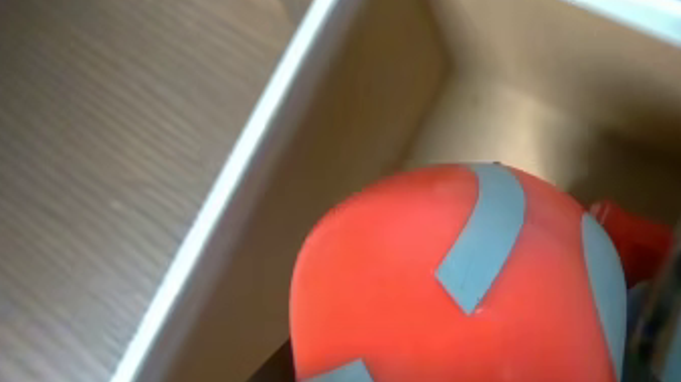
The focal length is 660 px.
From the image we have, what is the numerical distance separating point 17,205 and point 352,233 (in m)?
0.20

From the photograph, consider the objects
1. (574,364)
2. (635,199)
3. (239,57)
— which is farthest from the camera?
(239,57)

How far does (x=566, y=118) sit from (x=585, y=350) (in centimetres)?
13.3

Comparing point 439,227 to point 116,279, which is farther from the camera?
point 116,279

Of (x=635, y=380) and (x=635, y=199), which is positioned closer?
(x=635, y=380)

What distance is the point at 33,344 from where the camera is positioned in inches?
9.29

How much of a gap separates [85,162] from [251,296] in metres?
0.12

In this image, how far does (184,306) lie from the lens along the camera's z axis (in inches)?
4.83

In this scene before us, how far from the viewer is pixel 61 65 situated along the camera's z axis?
9.64 inches

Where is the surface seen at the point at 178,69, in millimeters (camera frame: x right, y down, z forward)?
(-54, -42, 232)

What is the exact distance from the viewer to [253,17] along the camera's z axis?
227 mm

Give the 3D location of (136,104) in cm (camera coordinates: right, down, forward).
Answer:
(-6.8, -3.0, 23.5)

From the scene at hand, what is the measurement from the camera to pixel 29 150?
0.24m

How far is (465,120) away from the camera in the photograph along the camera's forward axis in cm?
20.1

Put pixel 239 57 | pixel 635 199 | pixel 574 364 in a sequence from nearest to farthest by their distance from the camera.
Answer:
pixel 574 364
pixel 635 199
pixel 239 57

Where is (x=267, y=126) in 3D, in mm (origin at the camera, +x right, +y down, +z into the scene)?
(-12, -11, 115)

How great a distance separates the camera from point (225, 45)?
229 millimetres

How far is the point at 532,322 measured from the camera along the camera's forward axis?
0.07 meters

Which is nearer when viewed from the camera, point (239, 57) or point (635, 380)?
point (635, 380)

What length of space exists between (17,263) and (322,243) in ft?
0.62

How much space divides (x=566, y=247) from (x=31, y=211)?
0.21m

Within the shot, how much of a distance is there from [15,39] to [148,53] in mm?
52

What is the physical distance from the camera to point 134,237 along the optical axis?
230mm
